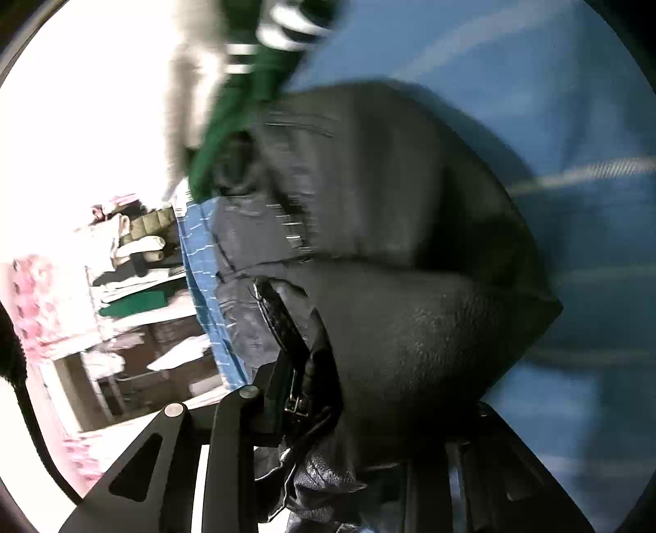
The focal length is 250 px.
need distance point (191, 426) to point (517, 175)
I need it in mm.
160 mm
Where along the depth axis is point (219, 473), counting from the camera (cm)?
4.3 cm
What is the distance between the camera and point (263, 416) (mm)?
70 mm
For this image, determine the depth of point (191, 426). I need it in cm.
6.1 cm
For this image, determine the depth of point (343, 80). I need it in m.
0.136 m
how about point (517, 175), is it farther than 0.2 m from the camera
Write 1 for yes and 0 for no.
0
